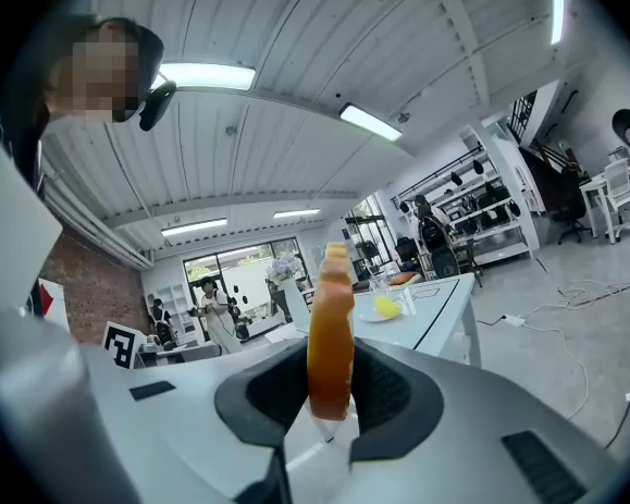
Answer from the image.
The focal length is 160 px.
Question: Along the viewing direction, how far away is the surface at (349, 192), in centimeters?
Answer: 443cm

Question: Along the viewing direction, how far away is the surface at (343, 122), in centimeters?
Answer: 180cm

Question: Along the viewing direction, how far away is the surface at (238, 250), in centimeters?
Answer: 447cm

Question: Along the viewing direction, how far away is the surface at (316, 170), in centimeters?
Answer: 304cm

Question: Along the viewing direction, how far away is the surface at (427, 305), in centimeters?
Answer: 41cm

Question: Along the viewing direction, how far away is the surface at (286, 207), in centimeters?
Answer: 414cm

